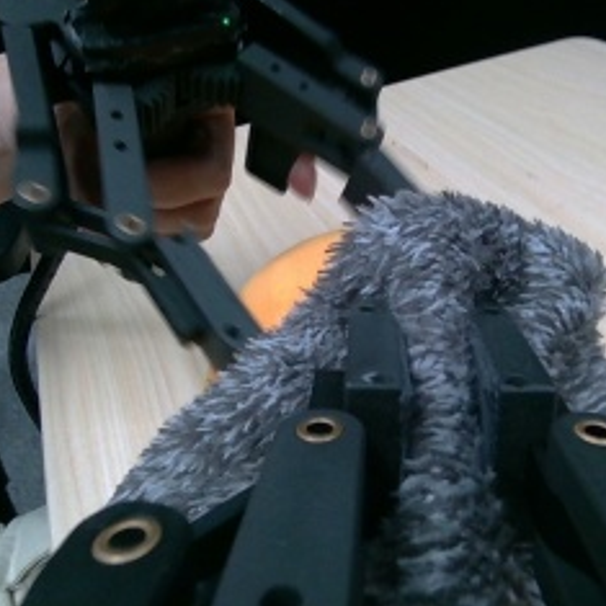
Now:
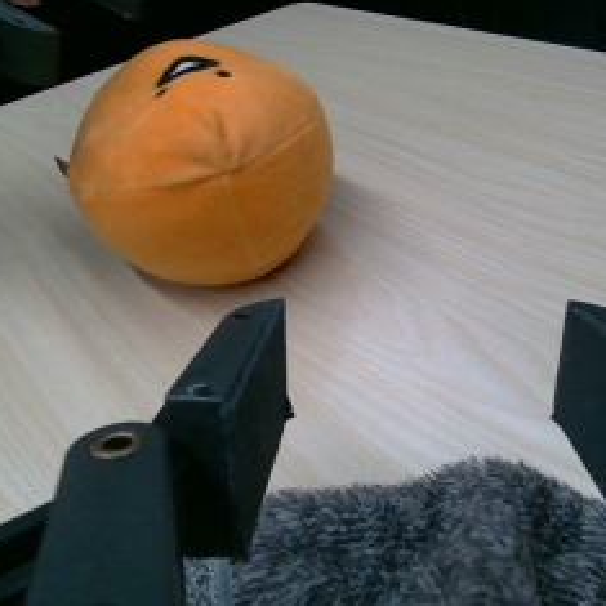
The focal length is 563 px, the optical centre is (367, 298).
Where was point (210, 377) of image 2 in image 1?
on the gripper
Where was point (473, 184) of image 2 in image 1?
out of view
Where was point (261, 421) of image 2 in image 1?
on the gripper
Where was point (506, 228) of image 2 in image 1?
out of view
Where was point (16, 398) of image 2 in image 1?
hidden
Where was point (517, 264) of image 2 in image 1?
out of view
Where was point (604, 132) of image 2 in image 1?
out of view
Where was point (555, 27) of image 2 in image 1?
out of view
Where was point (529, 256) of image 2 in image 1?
out of view
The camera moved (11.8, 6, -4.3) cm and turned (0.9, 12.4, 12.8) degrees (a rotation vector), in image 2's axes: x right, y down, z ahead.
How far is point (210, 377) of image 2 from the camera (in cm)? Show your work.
Same point in image 1: it moves with the camera, so can't triangulate
Depth ≈ 7.5 cm
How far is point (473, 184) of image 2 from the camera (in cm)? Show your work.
Same point in image 1: out of view, so can't triangulate
Depth ≈ 34.4 cm
